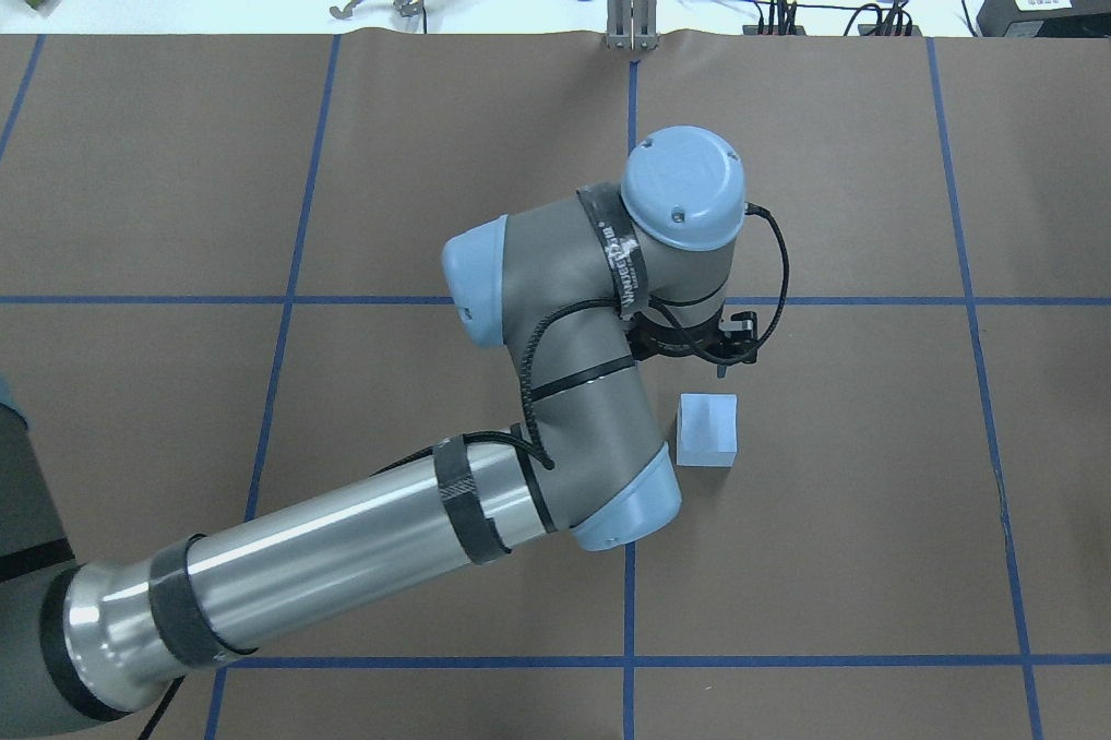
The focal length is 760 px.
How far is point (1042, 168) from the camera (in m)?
0.974
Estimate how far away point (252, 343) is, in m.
0.872
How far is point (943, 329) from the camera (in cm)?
89.3
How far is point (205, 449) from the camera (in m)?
0.827
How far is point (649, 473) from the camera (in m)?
0.476
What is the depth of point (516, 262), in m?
0.462
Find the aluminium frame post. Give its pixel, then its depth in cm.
(631, 25), 99.0 cm
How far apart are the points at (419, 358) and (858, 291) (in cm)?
51.6
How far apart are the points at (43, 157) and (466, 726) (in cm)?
87.5
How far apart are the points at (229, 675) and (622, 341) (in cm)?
56.2
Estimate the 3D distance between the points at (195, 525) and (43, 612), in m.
0.398
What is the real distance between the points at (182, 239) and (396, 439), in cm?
38.8
